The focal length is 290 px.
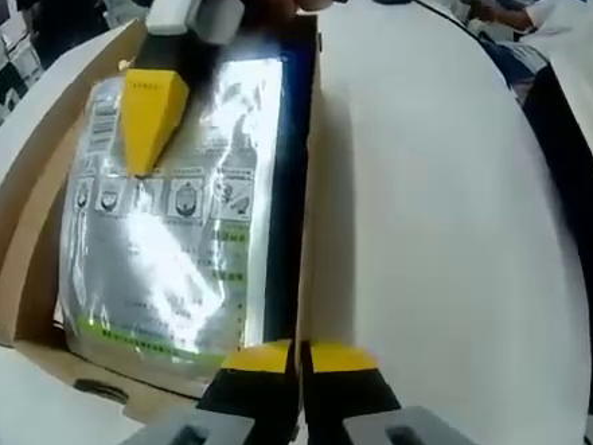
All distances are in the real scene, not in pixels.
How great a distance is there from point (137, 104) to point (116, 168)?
38mm

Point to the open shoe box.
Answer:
[8,226]

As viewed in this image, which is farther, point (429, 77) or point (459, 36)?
point (459, 36)

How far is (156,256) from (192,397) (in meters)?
0.065

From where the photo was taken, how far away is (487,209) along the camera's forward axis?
0.202m

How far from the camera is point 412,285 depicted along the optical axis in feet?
0.591

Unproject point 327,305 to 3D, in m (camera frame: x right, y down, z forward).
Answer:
(0.020, 0.054, 0.180)

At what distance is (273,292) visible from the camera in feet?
0.372

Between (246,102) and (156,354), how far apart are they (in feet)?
0.407

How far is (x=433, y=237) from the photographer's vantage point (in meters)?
0.196

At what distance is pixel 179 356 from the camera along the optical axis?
0.107 metres

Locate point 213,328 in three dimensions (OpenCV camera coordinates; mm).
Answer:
(-35, 44, 109)

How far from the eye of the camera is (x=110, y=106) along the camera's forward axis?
5.04 inches

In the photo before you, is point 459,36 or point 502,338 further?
point 459,36

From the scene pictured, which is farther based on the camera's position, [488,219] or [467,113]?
[467,113]

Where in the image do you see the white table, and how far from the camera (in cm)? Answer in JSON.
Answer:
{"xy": [439, 226], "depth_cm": 19.9}

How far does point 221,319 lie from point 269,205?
0.052 meters

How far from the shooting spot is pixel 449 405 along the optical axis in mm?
137

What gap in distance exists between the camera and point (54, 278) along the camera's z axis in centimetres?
12.5
